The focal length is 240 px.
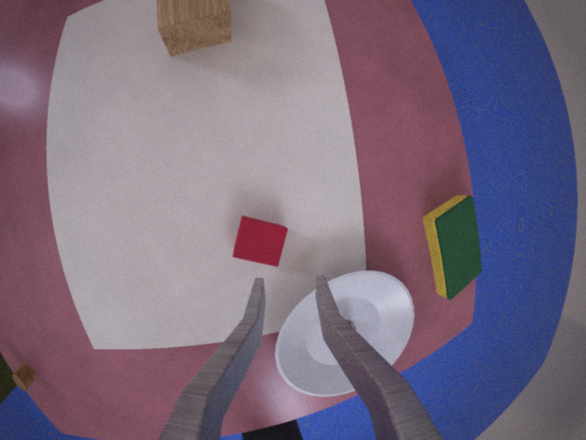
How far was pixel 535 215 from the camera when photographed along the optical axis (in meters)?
1.297

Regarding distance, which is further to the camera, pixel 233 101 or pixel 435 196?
pixel 435 196

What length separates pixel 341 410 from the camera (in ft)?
3.345

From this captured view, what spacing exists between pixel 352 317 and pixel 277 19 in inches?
11.27

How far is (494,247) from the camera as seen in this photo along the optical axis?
1.151 m

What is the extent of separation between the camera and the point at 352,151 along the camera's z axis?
19.6 cm

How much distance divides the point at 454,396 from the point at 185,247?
2351 mm

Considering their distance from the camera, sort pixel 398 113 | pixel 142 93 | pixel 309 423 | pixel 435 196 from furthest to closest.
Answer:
pixel 309 423, pixel 435 196, pixel 398 113, pixel 142 93

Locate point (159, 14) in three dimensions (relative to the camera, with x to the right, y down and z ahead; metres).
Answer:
(-0.095, -0.146, 0.109)

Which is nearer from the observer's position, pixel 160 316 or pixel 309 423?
pixel 160 316

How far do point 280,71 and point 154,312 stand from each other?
229mm

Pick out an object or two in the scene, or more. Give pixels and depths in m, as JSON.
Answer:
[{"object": "sponge", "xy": [453, 245], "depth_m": 0.207}, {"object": "block", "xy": [259, 241], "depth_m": 0.170}, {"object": "plate", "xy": [372, 317], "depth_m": 0.216}]

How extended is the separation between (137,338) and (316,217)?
0.197 meters

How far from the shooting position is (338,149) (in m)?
0.193

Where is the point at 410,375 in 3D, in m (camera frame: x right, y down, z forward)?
(0.694, 0.916, 1.103)

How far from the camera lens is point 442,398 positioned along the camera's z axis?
49.95 inches

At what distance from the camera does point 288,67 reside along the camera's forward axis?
0.175m

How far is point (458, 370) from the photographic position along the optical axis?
1.248 metres
